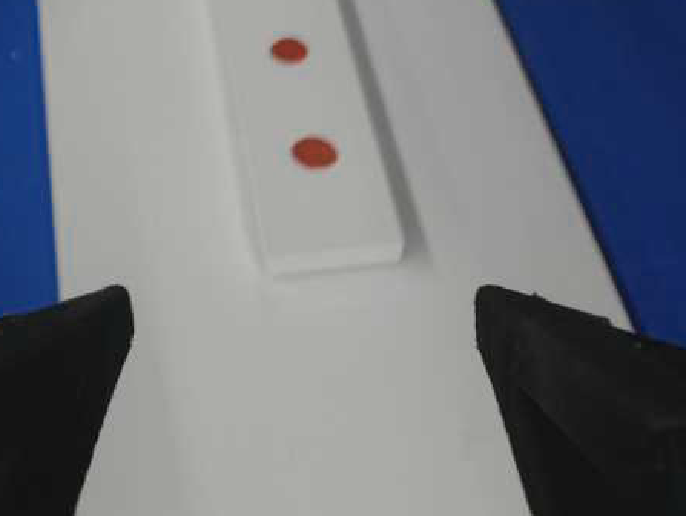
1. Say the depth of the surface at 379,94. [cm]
46.7 cm
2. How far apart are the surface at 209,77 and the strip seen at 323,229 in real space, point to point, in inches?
4.3 in
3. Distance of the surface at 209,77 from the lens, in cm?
46.7 cm
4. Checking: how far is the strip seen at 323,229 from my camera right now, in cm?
40.6 cm
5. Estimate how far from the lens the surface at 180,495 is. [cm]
35.1 cm
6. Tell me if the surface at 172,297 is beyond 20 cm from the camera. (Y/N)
Y
